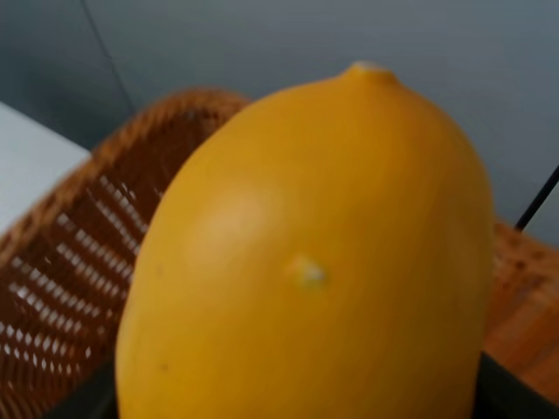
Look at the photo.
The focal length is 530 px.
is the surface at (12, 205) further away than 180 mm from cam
Yes.
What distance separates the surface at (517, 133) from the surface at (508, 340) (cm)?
13.9 cm.
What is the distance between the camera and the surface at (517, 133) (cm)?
32.8 cm.
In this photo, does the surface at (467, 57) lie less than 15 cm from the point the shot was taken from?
No.
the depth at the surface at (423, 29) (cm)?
31.3 cm.
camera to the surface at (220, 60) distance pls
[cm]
43.3 cm.
